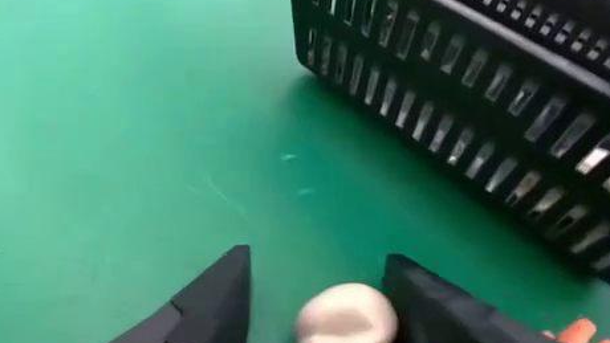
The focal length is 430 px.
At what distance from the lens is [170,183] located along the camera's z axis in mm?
119

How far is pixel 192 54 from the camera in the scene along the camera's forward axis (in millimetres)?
161

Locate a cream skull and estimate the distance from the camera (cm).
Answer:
[346, 337], 8.8 cm

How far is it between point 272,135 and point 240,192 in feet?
0.087

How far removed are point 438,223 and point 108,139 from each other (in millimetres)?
102

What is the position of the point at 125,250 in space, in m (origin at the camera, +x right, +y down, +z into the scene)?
(-0.045, 0.020, 0.103)

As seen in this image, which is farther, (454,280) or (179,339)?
(454,280)

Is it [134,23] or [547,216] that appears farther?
[134,23]

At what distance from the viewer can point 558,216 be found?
4.73 inches

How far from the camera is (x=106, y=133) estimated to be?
0.417ft

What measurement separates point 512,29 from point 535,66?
10.6 cm

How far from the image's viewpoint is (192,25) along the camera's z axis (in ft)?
0.573

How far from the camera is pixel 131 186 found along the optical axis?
0.380 feet

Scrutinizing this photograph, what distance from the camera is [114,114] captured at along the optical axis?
133 millimetres

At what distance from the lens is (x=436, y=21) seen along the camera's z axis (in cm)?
11.1

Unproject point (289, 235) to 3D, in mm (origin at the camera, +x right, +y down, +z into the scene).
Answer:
(-4, 17, 116)

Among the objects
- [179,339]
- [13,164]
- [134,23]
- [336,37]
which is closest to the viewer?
[179,339]
